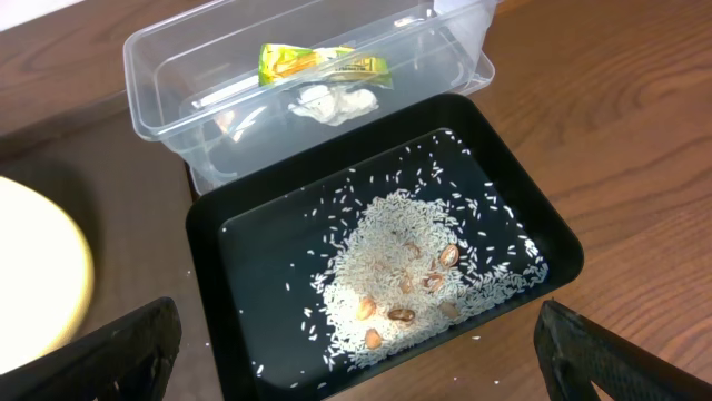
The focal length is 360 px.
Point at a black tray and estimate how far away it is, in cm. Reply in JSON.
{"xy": [246, 254], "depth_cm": 32.0}
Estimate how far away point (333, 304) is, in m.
0.291
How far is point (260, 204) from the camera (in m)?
0.337
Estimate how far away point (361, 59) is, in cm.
29.6
